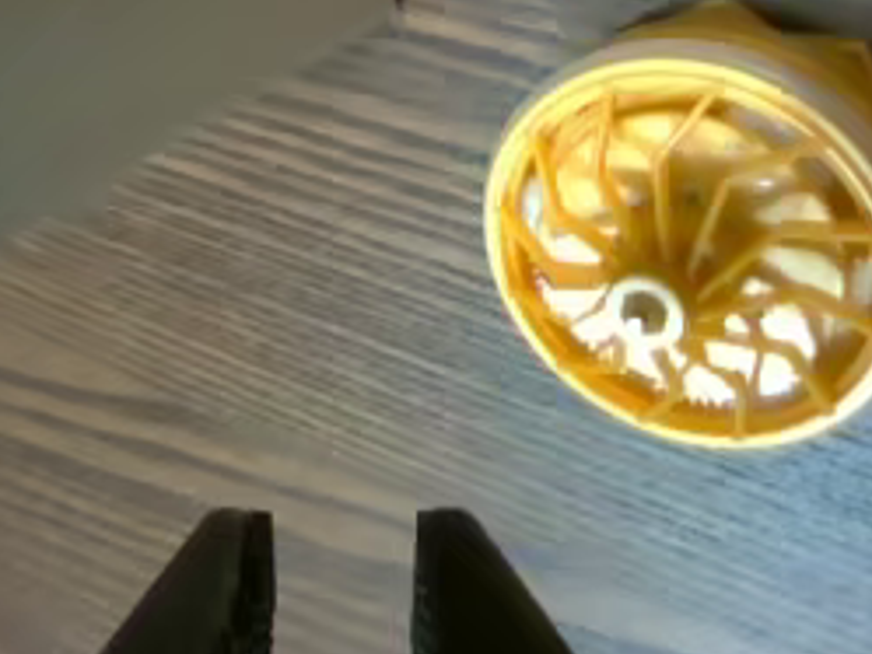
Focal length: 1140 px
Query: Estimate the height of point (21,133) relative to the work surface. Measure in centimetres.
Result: 7.3 cm
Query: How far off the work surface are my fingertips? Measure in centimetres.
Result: 8.3 cm
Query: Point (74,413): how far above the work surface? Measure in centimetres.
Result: 0.0 cm
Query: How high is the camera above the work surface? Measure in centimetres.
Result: 14.2 cm
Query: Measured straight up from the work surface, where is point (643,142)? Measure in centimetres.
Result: 2.3 cm
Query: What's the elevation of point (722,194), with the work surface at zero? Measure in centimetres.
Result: 2.5 cm
